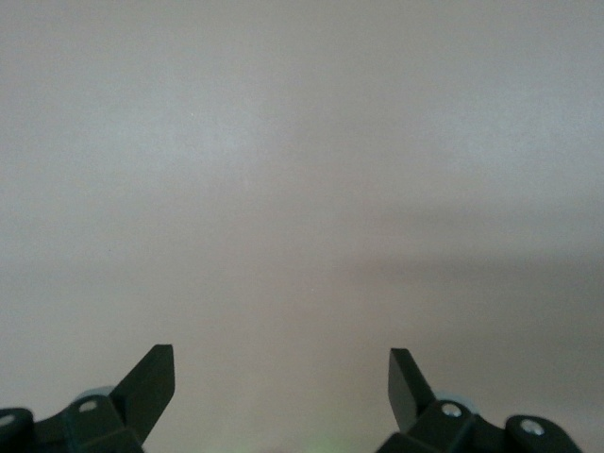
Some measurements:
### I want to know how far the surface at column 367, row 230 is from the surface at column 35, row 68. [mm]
approximately 598 mm

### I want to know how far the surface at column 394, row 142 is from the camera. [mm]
approximately 586 mm

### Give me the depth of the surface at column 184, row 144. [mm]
approximately 595 mm

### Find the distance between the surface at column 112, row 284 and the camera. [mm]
approximately 635 mm

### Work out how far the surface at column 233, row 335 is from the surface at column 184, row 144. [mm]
approximately 336 mm

